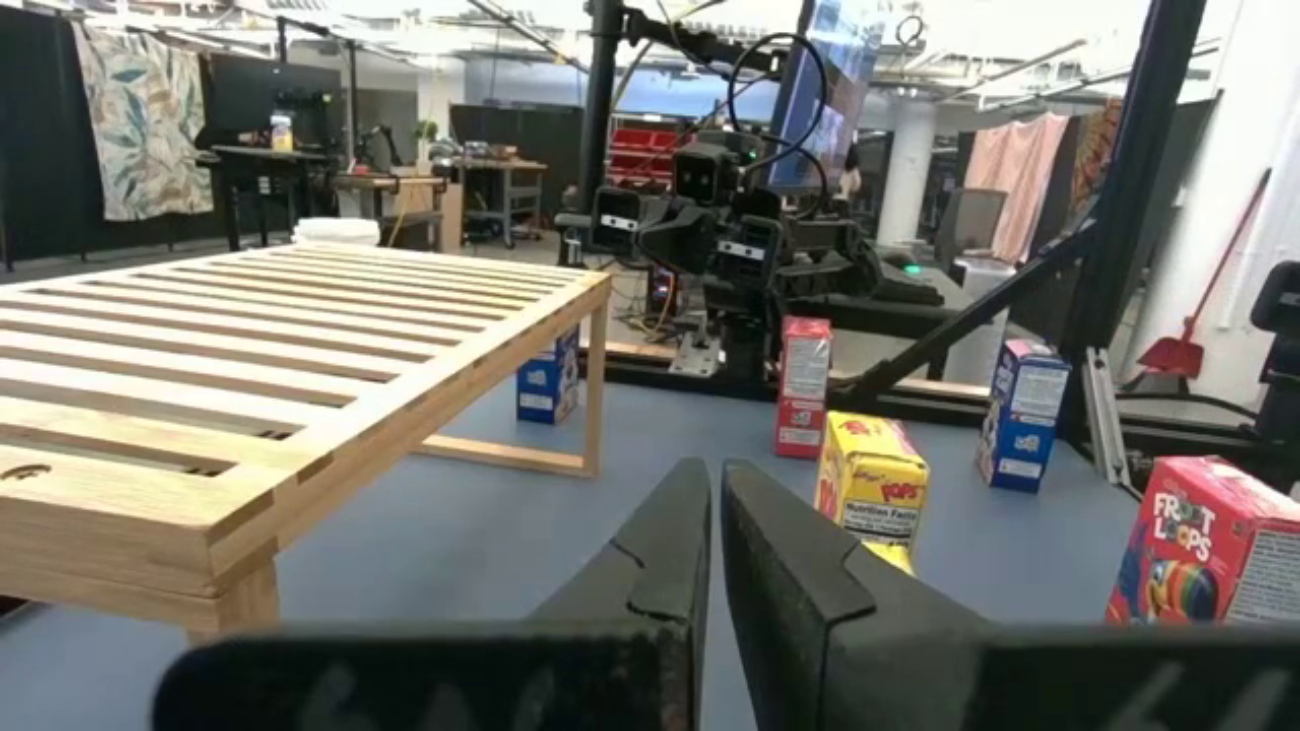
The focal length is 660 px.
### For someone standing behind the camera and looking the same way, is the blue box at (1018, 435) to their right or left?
Right

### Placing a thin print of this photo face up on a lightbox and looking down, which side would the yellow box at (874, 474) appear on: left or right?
Right

